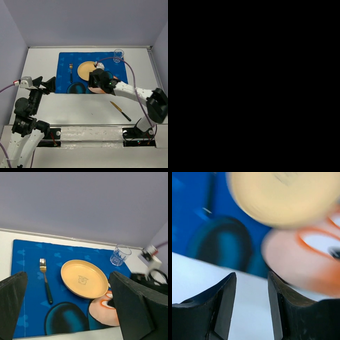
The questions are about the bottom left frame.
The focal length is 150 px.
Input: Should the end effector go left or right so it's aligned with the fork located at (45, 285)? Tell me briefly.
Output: The fork located at (45, 285)? left.
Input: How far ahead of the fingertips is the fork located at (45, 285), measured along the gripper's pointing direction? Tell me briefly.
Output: 17.2 centimetres or so.
